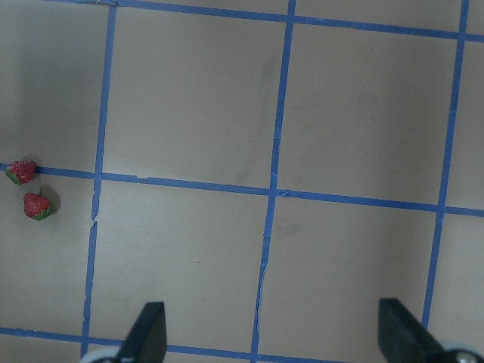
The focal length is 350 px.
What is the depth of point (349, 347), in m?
0.50
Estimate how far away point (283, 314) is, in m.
0.50
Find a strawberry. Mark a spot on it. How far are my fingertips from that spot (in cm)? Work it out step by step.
Where the fingertips would meet: at (269, 309), depth ≈ 16.0 cm
Strawberry: at (19, 172), depth ≈ 46.0 cm
Forward = object depth − fingertip depth = 46.0 − 16.0 = 30.0 cm
Right of the fingertips ≈ -30.7 cm
Down from the fingertips ≈ -7.2 cm
Straight-line distance = √(forward² + right² + down²) = √(30.0² + (-30.7)² + (-7.2)²) = 43.5 cm
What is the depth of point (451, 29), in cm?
47.1
